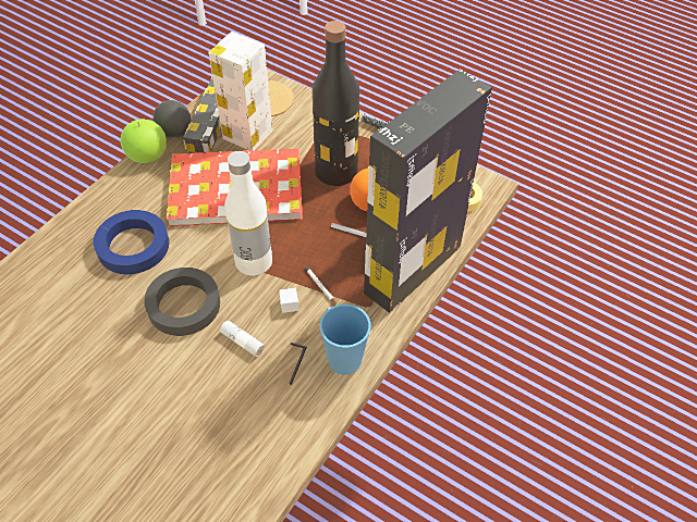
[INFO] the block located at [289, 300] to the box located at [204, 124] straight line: 0.4 meters
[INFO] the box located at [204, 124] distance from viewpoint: 1.4 meters
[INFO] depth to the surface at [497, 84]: 2.7 meters
